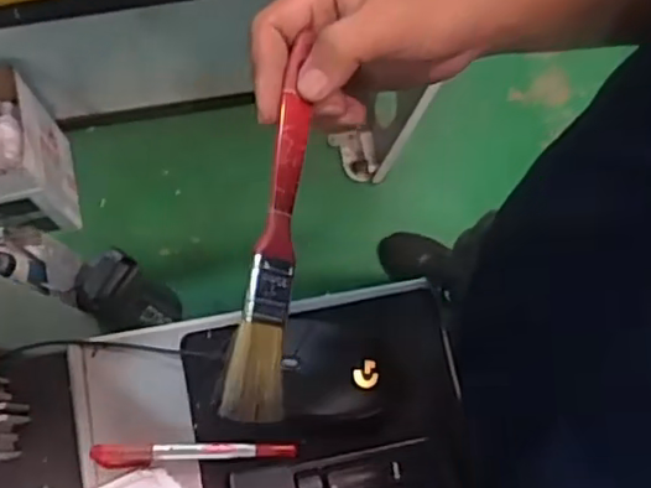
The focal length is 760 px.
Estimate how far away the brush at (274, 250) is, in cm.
37.6
